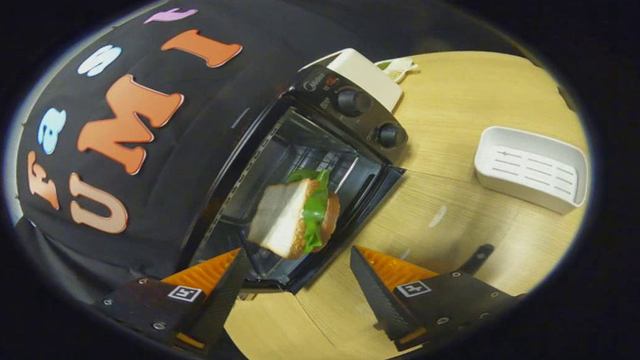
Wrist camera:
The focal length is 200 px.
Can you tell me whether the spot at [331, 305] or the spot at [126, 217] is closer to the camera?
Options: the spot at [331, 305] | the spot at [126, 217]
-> the spot at [331, 305]
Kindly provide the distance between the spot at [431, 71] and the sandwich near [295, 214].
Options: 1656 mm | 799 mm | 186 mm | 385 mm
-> 385 mm
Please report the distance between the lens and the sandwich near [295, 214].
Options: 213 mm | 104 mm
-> 213 mm
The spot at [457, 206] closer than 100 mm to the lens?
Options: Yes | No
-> No
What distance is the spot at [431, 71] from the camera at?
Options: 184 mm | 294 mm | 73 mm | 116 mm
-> 294 mm
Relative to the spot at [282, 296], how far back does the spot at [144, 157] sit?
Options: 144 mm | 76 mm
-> 144 mm
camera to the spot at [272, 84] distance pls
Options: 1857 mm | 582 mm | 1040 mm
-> 582 mm
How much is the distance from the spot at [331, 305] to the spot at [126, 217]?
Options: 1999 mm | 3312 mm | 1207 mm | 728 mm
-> 728 mm
